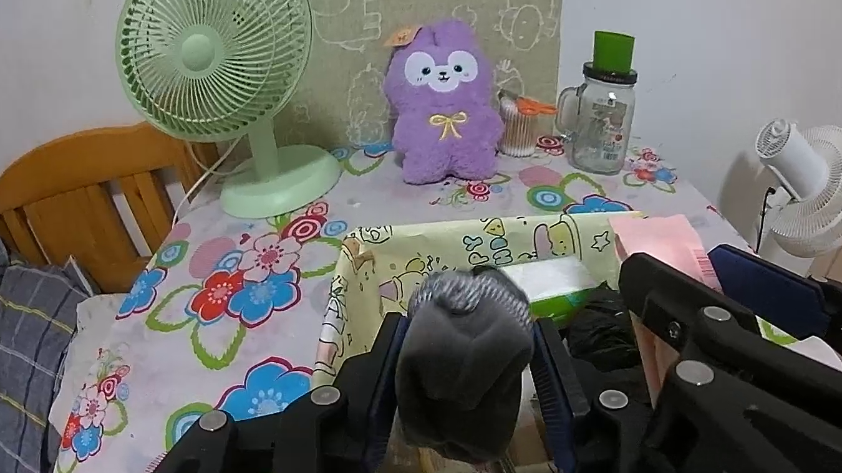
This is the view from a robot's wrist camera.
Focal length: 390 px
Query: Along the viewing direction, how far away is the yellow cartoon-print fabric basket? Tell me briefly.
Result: Looks like 233mm.
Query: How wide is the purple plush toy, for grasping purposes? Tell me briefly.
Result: Close to 119mm.
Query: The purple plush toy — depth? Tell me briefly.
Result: About 440mm.
